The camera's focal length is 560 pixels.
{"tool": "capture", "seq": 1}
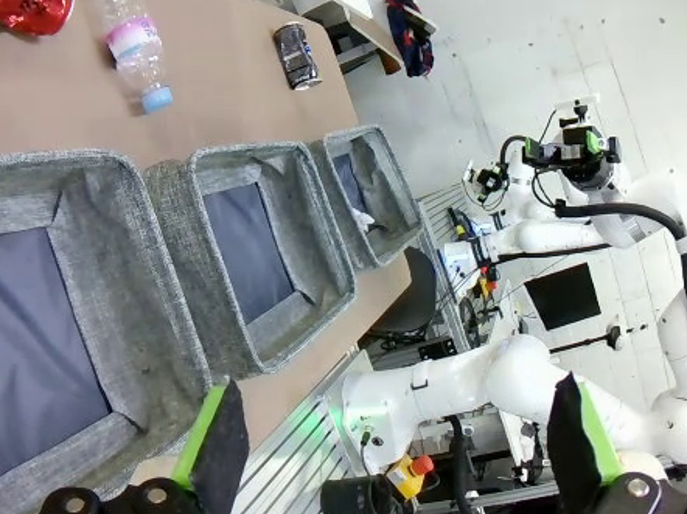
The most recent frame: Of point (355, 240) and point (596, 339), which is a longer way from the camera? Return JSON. {"result": "point (596, 339)"}
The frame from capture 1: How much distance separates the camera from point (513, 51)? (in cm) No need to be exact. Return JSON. {"result_cm": 349}
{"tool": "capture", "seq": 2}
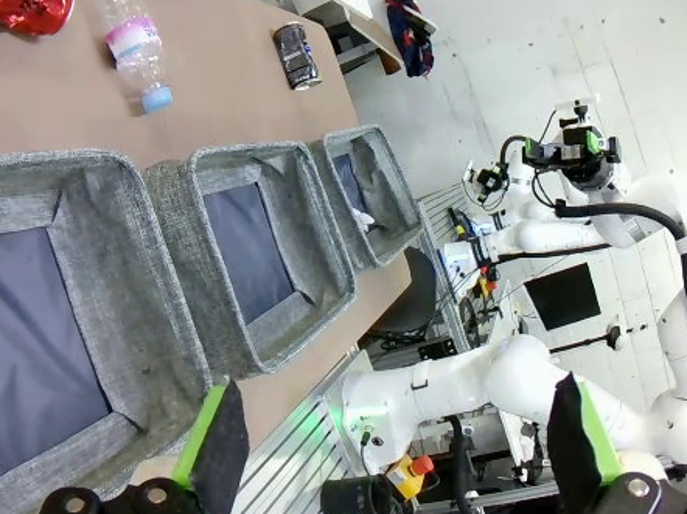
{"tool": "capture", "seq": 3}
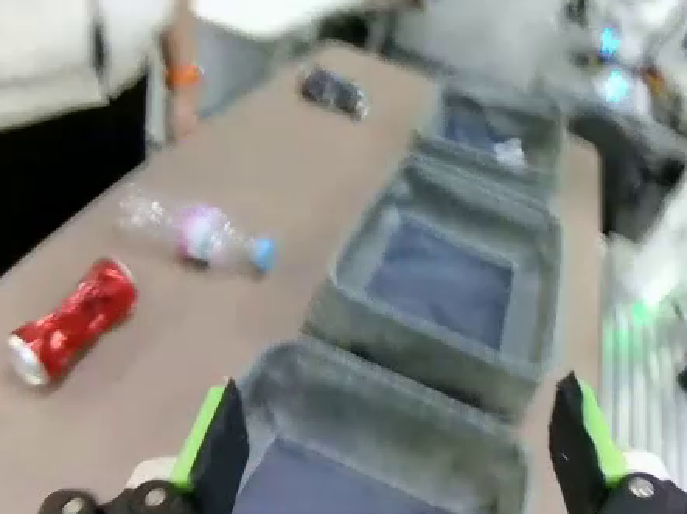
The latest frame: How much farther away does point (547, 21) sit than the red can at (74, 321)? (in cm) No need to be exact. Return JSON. {"result_cm": 284}
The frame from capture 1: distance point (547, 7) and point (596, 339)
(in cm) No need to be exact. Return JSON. {"result_cm": 220}
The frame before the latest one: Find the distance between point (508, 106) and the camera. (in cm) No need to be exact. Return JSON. {"result_cm": 357}
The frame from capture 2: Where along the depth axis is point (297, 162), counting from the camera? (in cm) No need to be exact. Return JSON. {"result_cm": 73}
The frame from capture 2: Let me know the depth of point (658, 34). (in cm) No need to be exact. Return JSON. {"result_cm": 312}
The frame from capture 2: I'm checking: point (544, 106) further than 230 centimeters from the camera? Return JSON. {"result": true}
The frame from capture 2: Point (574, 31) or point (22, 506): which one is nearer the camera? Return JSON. {"result": "point (22, 506)"}
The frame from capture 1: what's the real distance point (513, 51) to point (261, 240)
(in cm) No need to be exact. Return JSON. {"result_cm": 333}
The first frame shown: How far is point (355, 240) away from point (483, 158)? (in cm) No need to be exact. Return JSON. {"result_cm": 309}
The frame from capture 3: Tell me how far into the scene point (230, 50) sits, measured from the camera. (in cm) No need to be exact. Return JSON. {"result_cm": 138}
